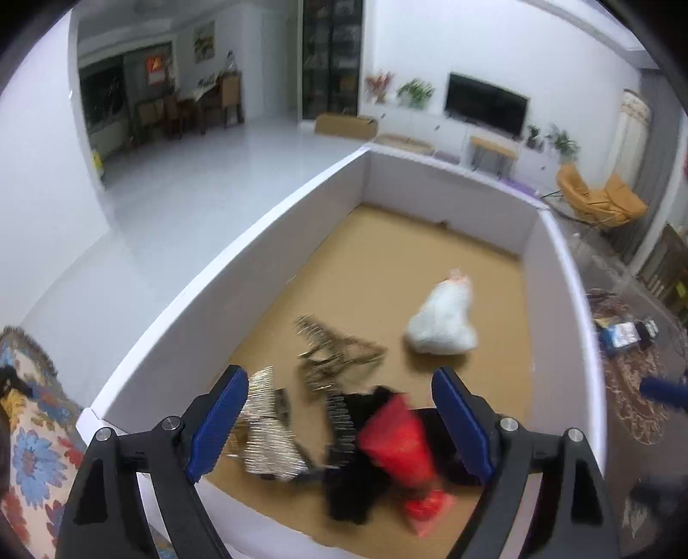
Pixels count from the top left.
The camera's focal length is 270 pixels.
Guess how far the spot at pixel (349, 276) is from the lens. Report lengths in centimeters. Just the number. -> 32.2
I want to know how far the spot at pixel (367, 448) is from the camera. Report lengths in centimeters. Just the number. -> 14.5
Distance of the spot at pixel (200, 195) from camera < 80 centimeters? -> no
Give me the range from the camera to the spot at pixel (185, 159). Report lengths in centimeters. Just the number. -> 236.9
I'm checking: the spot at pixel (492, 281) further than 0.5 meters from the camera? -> no
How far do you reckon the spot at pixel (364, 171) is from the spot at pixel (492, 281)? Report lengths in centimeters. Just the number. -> 26.0
